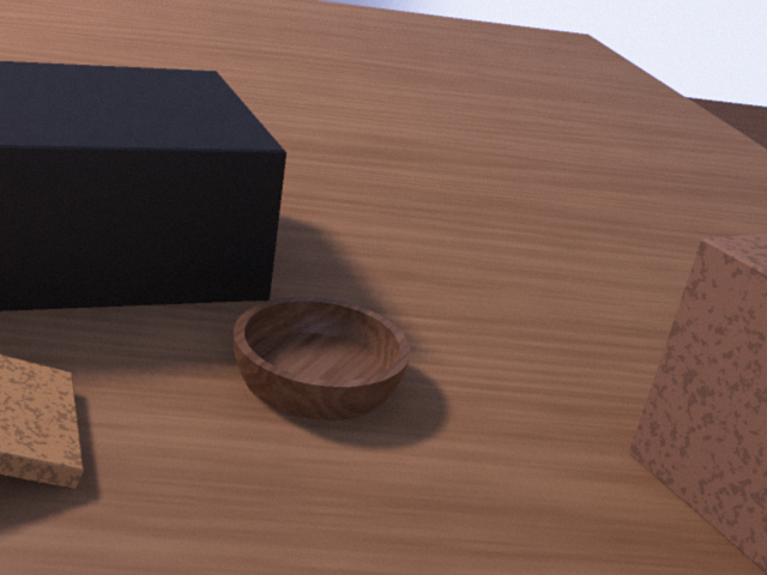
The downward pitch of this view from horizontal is 25 deg.
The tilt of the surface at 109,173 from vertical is 0 deg.
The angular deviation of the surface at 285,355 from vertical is 90 deg.
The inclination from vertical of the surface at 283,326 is 18 deg.
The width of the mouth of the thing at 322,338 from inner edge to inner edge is 0.05 m.
